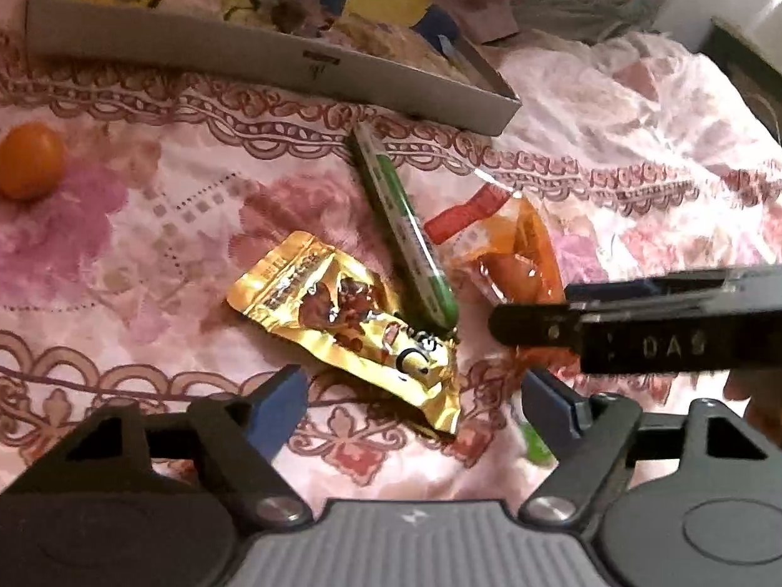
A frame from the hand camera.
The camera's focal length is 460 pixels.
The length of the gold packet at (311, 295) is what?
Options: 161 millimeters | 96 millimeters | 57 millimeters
96 millimeters
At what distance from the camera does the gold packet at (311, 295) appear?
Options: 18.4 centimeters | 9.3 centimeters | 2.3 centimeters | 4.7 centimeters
18.4 centimeters
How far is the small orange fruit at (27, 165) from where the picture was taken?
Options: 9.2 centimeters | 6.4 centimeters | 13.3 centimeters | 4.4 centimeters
13.3 centimeters
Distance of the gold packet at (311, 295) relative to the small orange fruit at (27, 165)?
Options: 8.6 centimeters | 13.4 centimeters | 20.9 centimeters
13.4 centimeters
